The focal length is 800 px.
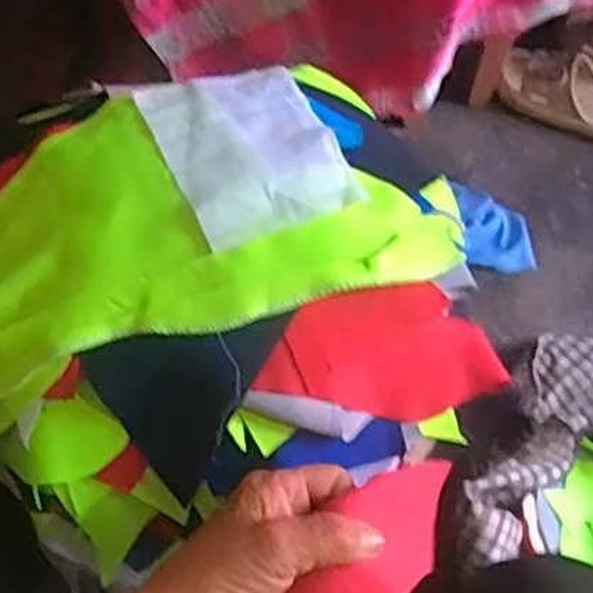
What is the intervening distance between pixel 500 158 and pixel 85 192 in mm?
756

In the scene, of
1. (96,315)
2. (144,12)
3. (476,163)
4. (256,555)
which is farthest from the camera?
(476,163)

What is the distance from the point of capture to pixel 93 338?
45.1cm

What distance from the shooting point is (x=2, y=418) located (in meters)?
0.47

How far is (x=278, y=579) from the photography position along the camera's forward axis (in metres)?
0.36

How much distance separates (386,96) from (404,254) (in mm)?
504

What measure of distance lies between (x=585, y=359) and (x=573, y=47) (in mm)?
490

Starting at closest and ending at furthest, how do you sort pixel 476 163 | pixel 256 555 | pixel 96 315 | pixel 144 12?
pixel 256 555 < pixel 96 315 < pixel 144 12 < pixel 476 163

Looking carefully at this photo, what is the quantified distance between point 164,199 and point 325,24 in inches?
20.28

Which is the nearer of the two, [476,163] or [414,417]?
[414,417]

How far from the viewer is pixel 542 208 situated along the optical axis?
1.09 metres

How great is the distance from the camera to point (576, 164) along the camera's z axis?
112.9cm

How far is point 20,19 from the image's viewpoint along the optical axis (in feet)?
3.62

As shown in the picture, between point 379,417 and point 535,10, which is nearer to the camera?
point 379,417

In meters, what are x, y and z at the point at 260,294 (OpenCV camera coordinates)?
(-0.021, -0.001, 0.454)

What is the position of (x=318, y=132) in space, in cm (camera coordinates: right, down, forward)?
(1.4, -10.7, 51.8)

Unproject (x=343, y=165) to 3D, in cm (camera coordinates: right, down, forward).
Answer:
(2.9, -8.2, 50.1)

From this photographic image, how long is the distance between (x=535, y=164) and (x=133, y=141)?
0.76m

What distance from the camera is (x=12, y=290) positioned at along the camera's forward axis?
1.544 feet

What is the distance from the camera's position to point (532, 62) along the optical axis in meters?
1.16

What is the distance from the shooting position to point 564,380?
0.93m

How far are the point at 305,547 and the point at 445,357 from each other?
0.17 m

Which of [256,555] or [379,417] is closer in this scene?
[256,555]
